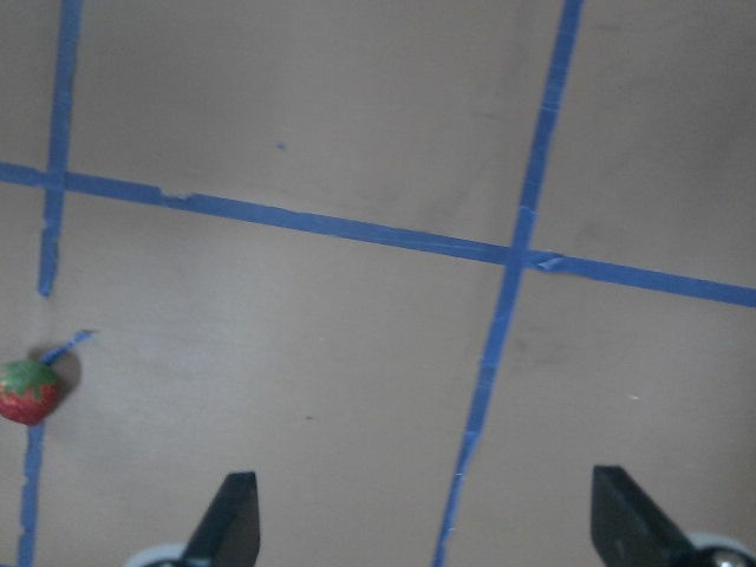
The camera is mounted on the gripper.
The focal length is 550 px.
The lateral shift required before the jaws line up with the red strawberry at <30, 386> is 0.192 meters to the left.
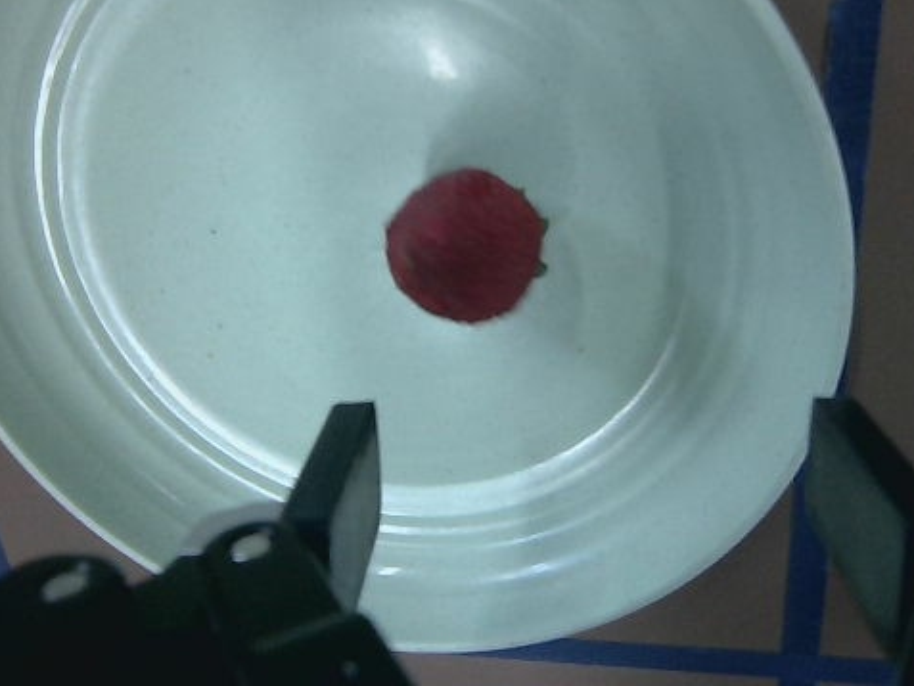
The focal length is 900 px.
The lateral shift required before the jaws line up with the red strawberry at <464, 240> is 0.025 meters to the left.
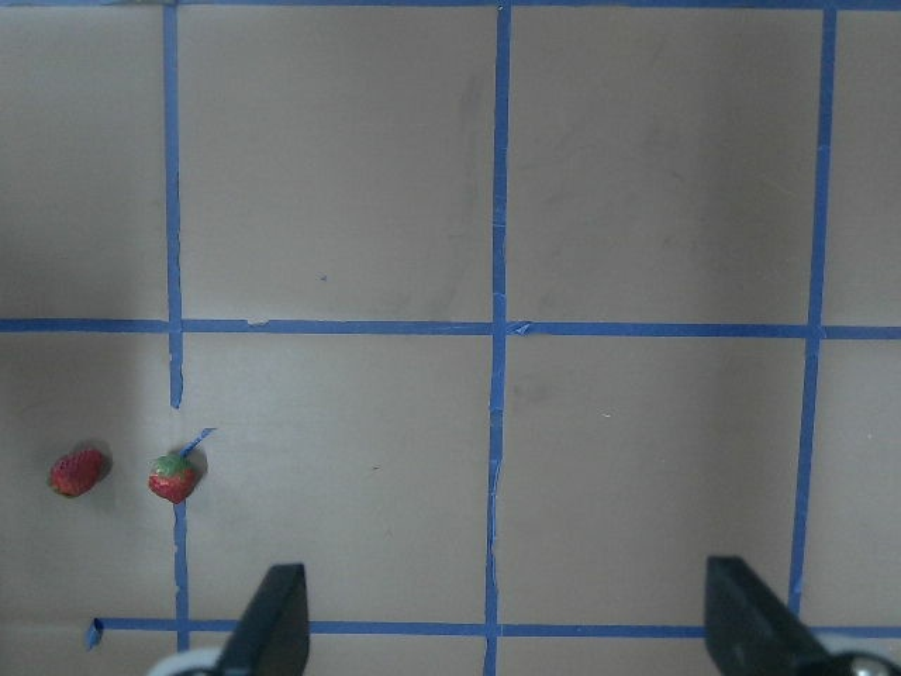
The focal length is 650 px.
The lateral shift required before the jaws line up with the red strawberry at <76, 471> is 0.291 meters to the left.
